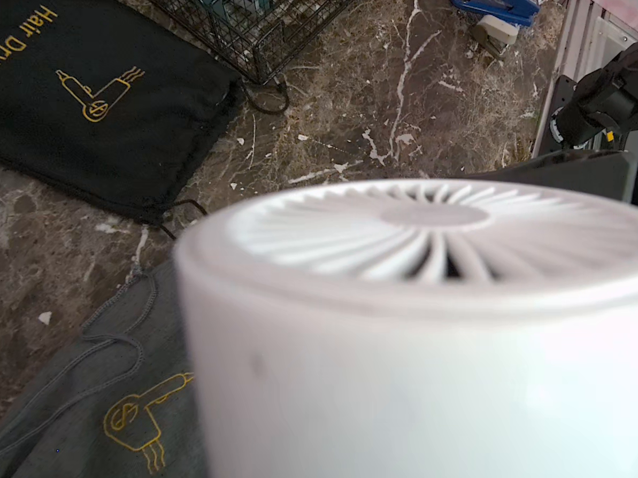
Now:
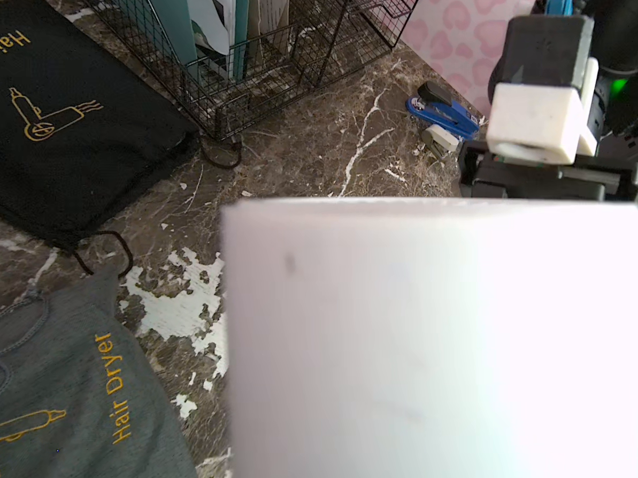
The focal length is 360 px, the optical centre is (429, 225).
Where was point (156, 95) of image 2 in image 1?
[191, 47]
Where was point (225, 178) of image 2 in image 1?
[278, 125]
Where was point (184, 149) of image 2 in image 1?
[232, 102]
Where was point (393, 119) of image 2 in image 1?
[438, 19]
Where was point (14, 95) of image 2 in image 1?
[62, 78]
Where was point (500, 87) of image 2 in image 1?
moved
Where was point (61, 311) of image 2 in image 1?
[166, 285]
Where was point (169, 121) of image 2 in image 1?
[210, 73]
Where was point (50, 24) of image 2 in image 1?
out of view
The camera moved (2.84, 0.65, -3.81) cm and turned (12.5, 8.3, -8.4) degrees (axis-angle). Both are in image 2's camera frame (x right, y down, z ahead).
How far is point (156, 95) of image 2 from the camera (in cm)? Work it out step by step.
Same point in image 1: (191, 47)
Lens distortion: small, but non-square pixels can throw off triangulation
Depth ≈ 43.7 cm
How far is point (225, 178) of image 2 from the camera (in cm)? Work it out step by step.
Same point in image 1: (278, 125)
Lens distortion: small, but non-square pixels can throw off triangulation
Depth ≈ 46.2 cm
